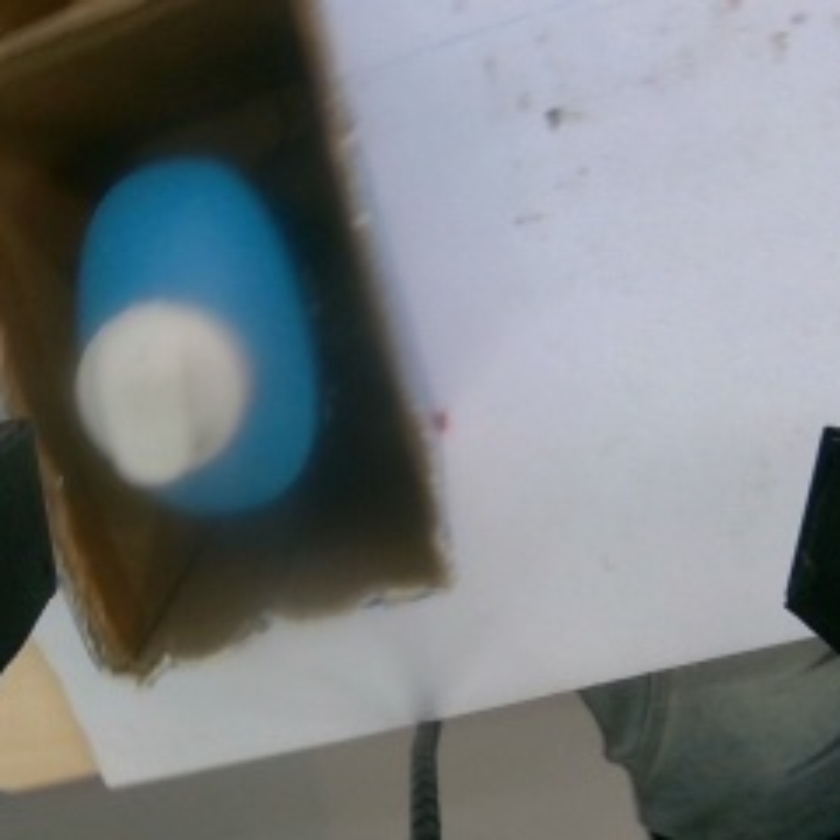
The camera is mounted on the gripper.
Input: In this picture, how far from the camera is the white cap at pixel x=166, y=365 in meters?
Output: ~0.140 m
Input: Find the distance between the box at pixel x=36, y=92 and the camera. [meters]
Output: ~0.197 m
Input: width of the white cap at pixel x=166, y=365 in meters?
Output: ~0.033 m
